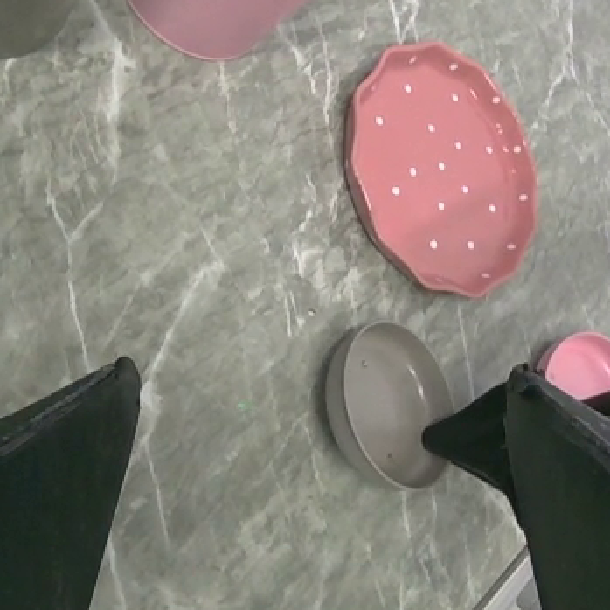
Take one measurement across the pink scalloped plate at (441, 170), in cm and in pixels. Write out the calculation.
True size ≈ 19.2 cm
Opposite edges: (441, 44), (441, 289)
Size in the image = 289 − 44 = 245 px
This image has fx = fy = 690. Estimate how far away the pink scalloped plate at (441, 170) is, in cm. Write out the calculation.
Distance from the camera = focal length × true size / size in the image = 690 × 19.2 / 245 = 54.1 cm
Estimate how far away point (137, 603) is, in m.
0.357
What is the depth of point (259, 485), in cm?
40.9
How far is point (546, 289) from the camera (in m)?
0.607
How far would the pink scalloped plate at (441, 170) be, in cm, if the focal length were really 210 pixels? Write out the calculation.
Distance from the camera = focal length × true size / size in the image = 210 × 19.2 / 245 = 16.5 cm
